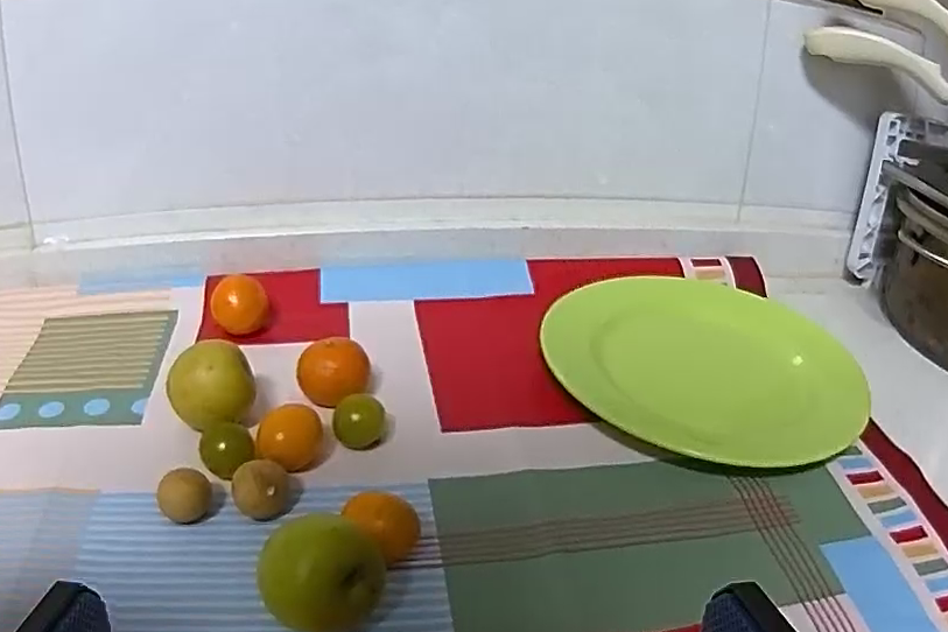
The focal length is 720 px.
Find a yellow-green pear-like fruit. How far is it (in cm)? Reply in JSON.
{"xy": [209, 383], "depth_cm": 36.7}
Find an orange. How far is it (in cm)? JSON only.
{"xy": [383, 521], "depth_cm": 29.9}
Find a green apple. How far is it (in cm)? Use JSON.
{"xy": [322, 575], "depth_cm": 25.5}
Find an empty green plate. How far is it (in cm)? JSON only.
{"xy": [704, 370], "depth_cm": 43.9}
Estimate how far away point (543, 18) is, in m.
0.468
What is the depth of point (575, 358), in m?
0.431
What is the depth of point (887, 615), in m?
0.269
